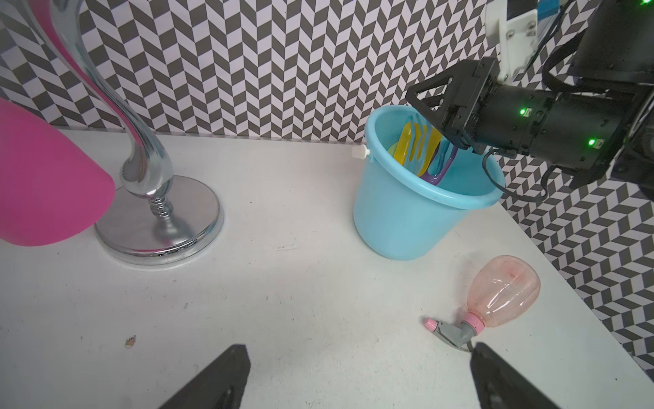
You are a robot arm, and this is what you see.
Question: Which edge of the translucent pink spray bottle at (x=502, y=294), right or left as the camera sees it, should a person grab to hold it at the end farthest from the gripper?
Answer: Right.

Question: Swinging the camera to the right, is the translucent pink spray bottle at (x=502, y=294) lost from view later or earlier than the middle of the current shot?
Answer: Later.

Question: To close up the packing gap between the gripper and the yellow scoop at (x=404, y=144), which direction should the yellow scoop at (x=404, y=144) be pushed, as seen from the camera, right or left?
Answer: Left.

